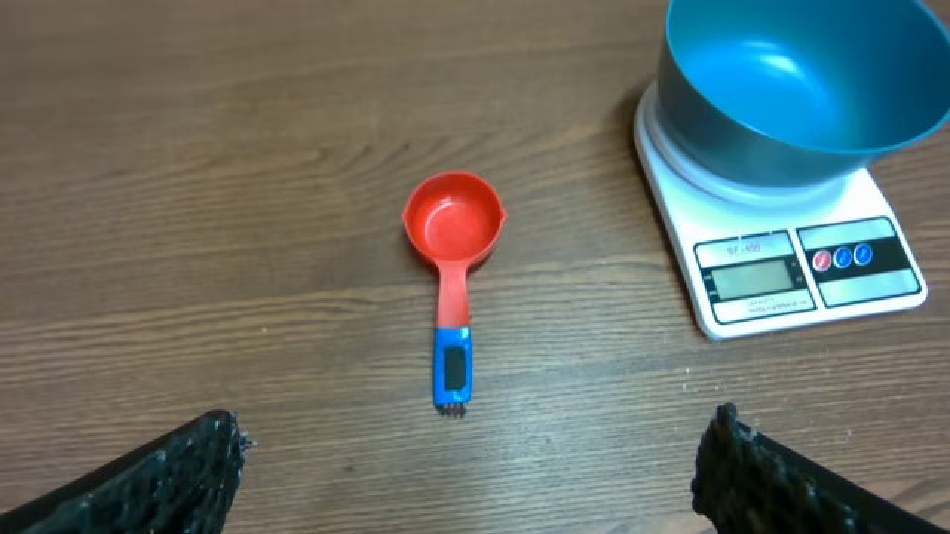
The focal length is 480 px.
**From the wrist camera's view, which side of the round blue button at pixel column 863, row 251 faces away from the gripper: left or right?**
Right

**Which direction, left or right, is a sideways-moving arm going if it passes over the scoop at pixel column 453, row 215 before the red button at pixel column 823, row 258?**
Right

**Excluding the object nearer the right edge of the view, which one remains, the scoop at pixel column 453, row 215 or the red button at pixel column 823, row 258?**
The scoop

